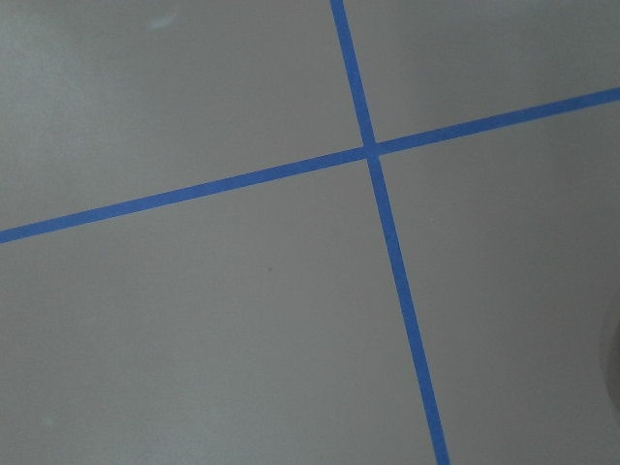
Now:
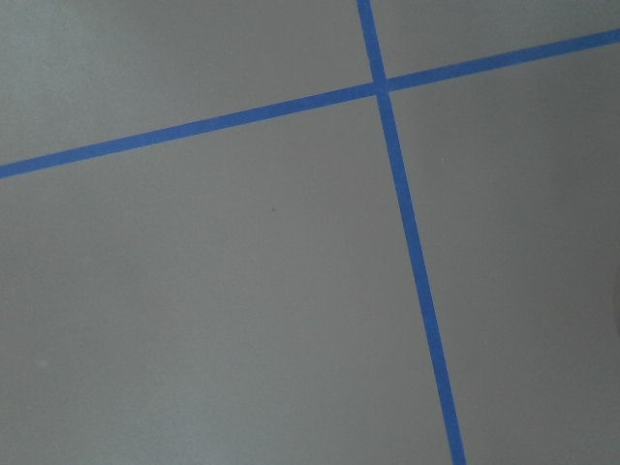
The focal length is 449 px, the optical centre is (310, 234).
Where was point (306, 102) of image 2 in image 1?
[300, 166]
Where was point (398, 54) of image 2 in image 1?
[387, 120]
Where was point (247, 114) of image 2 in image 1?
[244, 178]
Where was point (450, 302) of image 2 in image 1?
[442, 356]
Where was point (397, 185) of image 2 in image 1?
[389, 244]
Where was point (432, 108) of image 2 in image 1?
[420, 170]
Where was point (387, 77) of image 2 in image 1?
[377, 141]
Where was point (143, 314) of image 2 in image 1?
[146, 371]
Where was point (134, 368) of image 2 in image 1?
[137, 424]
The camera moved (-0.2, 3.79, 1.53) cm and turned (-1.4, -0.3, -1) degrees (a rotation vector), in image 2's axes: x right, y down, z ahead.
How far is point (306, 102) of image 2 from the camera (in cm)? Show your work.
Match in image 1: (300, 166)
Lens distortion: small
Corrected for the turn = (300, 166) rotated by (1.4, 0.3, 1) degrees = (304, 155)
Disparity in y = 155 − 102 = 53 px
Pixels from centre = 155 − 234 = -79 px
Depth = (focal length × move down − pixels from centre × move ahead) ÷ disparity = (449 × 3.79 − (-79) × 1.53) ÷ 53 = (1701.71 − (-120.87)) ÷ 53 = 1822.58 ÷ 53 = 34.4 cm
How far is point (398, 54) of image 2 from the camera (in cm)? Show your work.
Match in image 1: (387, 120)
Lens distortion: small
Corrected for the turn = (387, 120) rotated by (1.4, 0.3, 1) degrees = (392, 110)
Disparity in y = 110 − 54 = 56 px
Pixels from centre = 110 − 234 = -124 px
Depth = (focal length × move down − pixels from centre × move ahead) ÷ disparity = (449 × 3.79 − (-124) × 1.53) ÷ 56 = (1701.71 − (-189.72)) ÷ 56 = 1891.43 ÷ 56 = 33.8 cm
